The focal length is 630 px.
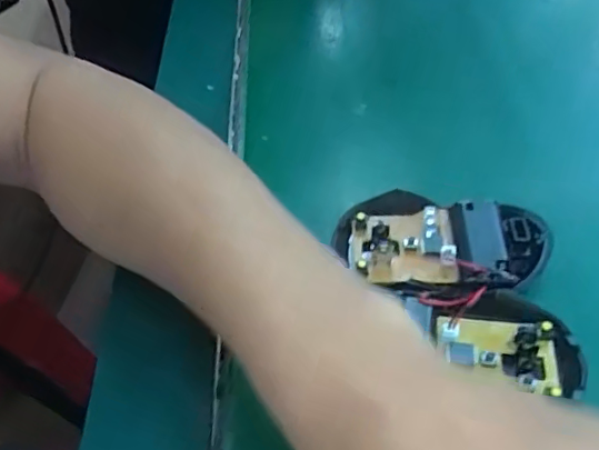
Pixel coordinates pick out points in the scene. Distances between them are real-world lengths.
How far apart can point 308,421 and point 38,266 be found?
94.0 cm

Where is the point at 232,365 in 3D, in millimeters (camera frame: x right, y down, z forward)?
(-27, 57, 256)

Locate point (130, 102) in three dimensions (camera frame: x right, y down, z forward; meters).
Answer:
(-0.071, -0.051, 0.274)

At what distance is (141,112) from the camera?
26.7cm

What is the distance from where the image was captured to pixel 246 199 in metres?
0.218

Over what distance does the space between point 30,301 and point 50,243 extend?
0.968 ft

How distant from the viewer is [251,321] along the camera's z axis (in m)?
0.179

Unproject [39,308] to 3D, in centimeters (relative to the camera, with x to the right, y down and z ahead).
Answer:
(-28.8, 9.4, 71.7)

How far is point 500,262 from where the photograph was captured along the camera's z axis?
0.273m

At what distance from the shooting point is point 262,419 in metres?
0.244

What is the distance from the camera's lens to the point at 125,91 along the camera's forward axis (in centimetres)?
28.5

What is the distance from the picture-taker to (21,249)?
1000 millimetres

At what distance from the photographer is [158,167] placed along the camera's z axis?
0.238 m

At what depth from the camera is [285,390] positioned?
167 mm
